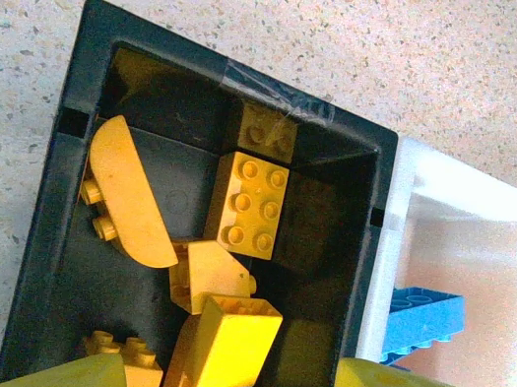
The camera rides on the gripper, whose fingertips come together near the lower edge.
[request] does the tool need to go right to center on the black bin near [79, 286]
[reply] No.
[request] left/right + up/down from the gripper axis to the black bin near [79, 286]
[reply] Left 6.9cm, down 2.6cm.
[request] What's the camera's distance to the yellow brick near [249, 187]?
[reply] 18.7cm.
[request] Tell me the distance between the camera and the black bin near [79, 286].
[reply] 17.4cm.
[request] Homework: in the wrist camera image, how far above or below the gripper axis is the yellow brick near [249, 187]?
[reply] Up 0.9cm.
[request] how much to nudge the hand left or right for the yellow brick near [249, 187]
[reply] Right 0.9cm.
